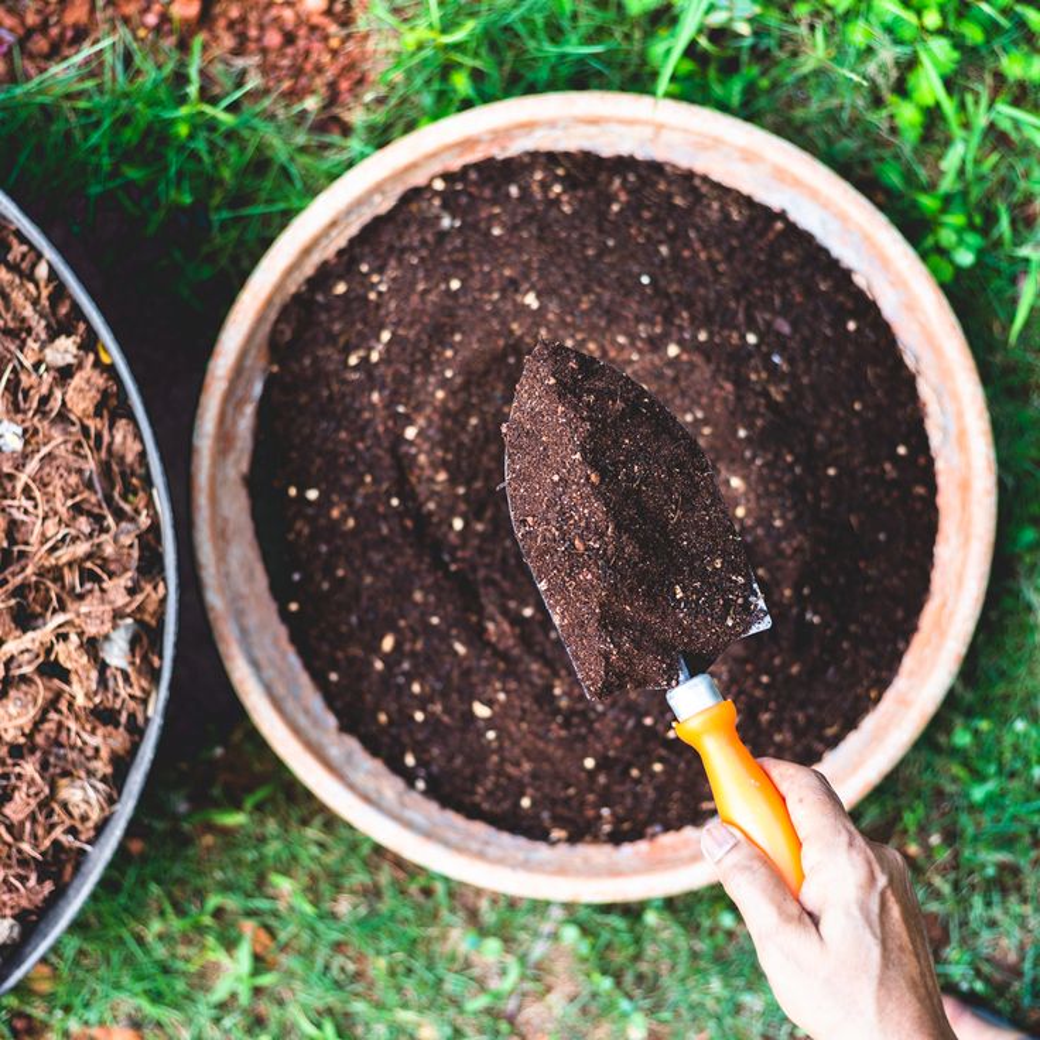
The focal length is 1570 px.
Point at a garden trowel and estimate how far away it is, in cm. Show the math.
Location: (639, 563)
Edges: (541, 342), (796, 893)
Size in pixels = √((796 - 541)² + (893 - 342)²) = 607 px
True size ≈ 26.1 cm
Distance from the camera = focal length × true size / size in pixels = 1570 × 26.1 / 607 = 67.5 cm
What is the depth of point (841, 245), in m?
0.799
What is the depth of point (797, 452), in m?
0.783
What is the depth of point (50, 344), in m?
0.718
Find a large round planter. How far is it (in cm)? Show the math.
Location: (250, 585)
Edges: (256, 721), (900, 240)
Size in pixels = √((900 - 256)² + (721 - 240)²) = 804 px
True size ≈ 40.5 cm
Distance from the camera = focal length × true size / size in pixels = 1570 × 40.5 / 804 = 79.1 cm
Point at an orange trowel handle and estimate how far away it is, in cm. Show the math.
Location: (743, 789)
Edges: (698, 711), (800, 888)
Size in pixels = √((800 - 698)² + (888 - 711)²) = 204 px
True size ≈ 8.4 cm
Distance from the camera = focal length × true size / size in pixels = 1570 × 8.4 / 204 = 64.6 cm
